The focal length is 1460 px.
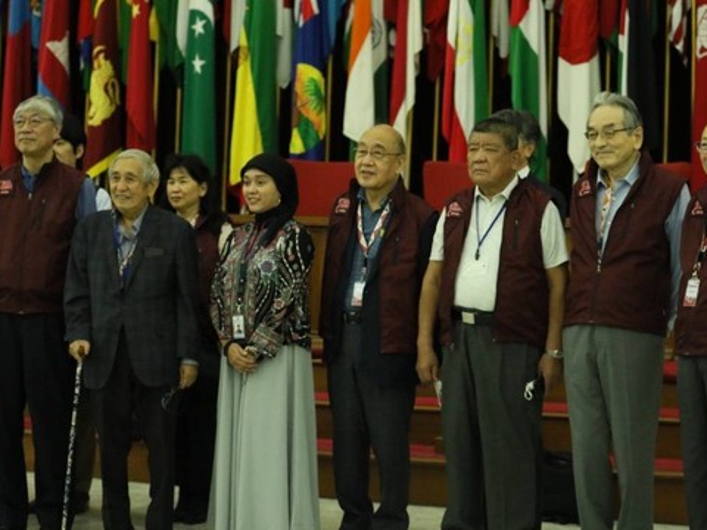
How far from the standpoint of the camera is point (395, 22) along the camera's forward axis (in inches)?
349

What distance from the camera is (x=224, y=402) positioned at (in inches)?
215

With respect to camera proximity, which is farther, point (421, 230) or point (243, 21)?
point (243, 21)

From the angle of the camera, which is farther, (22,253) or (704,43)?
(704,43)

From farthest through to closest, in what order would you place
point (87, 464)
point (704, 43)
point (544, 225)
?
point (704, 43) → point (87, 464) → point (544, 225)

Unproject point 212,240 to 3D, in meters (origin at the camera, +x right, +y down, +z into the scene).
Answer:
(-0.59, -0.10, 6.12)

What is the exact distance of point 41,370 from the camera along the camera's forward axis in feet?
18.3

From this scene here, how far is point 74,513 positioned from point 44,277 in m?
0.95

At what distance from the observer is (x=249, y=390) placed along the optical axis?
5388mm

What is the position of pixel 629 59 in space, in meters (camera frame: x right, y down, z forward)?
(1.55, -1.15, 8.20)

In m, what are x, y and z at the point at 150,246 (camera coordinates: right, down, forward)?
(-0.76, -0.07, 5.46)

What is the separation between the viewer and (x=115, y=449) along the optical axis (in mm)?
5453

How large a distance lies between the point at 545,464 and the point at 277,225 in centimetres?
154

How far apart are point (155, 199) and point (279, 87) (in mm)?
2448

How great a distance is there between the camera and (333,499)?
21.2ft

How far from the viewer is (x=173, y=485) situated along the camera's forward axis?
5.45 metres

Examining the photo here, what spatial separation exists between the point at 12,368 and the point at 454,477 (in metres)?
1.73

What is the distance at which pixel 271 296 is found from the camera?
5.37m

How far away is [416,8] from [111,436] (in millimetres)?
4072

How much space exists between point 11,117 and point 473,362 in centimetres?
473

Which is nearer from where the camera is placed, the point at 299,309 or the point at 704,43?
the point at 299,309

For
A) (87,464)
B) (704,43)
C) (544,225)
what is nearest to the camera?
(544,225)

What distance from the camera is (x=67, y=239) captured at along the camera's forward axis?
566 centimetres
